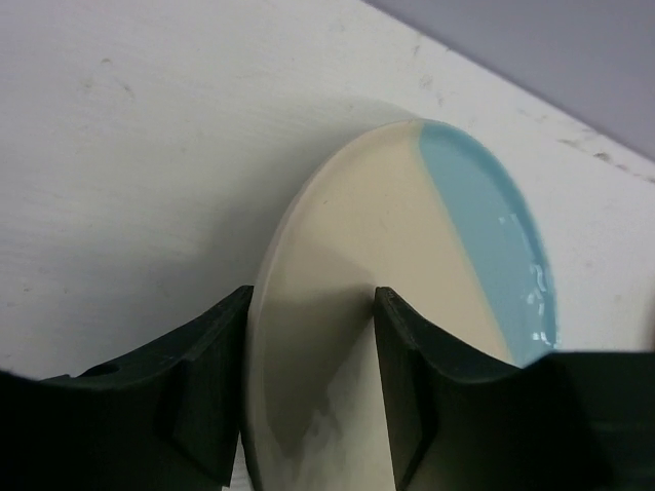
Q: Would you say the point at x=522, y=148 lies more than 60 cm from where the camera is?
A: No
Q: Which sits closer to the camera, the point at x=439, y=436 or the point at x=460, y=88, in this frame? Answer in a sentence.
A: I'd say the point at x=439, y=436.
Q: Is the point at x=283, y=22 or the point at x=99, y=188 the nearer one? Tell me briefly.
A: The point at x=99, y=188, I think.
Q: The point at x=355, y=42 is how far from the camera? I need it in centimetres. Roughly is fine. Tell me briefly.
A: 19 cm or so.
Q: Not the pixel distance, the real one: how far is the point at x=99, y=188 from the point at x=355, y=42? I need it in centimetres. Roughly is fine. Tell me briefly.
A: Close to 13 cm.
